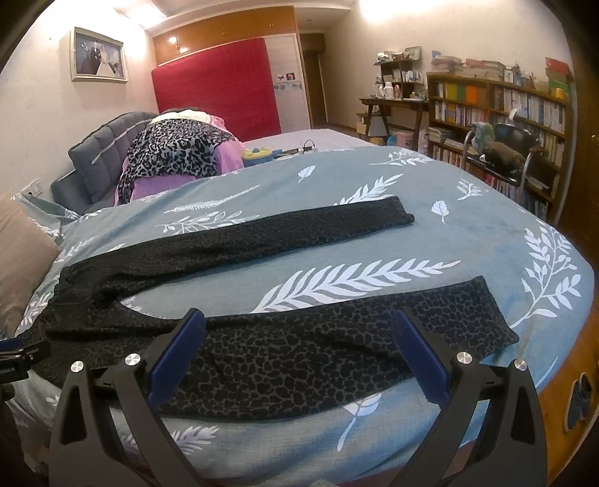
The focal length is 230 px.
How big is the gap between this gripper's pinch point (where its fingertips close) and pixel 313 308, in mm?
141

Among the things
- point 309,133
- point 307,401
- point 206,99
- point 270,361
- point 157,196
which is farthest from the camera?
point 206,99

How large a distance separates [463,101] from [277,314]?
7.817 ft

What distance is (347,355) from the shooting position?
20.0 centimetres

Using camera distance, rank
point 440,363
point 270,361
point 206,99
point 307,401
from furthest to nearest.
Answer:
point 206,99 > point 270,361 > point 307,401 > point 440,363

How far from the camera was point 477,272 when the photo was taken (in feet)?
0.85

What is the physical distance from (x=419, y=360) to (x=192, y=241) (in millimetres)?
451

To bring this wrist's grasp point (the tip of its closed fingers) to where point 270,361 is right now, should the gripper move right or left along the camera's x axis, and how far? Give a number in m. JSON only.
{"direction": "left", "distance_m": 0.029}

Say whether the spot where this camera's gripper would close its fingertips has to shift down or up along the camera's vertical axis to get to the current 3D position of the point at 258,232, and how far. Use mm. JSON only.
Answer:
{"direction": "up", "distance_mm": 63}

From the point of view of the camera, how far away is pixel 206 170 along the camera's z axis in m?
0.98

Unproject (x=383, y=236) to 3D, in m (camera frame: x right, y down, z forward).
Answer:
(0.148, -0.017, 0.384)

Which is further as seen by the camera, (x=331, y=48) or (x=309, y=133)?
(x=331, y=48)

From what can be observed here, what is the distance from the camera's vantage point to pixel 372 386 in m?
0.17

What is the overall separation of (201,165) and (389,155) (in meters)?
0.81

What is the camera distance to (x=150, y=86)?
2.15m

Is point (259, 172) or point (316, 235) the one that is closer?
point (316, 235)

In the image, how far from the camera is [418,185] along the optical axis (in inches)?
20.54

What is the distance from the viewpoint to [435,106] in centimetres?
175.4

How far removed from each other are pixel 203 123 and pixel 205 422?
1.49 metres

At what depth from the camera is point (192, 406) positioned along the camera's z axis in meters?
0.17

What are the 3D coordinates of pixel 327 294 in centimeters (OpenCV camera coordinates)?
(3.9, 6.3, 29.9)

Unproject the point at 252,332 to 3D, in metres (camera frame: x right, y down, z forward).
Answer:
(-0.052, 0.098, 0.246)

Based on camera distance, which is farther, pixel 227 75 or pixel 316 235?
pixel 227 75

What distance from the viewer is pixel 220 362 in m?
0.21

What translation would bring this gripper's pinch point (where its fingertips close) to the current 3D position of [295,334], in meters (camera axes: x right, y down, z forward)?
(-0.003, 0.056, 0.101)

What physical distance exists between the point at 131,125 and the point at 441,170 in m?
2.20

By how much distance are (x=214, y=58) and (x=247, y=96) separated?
2.645ft
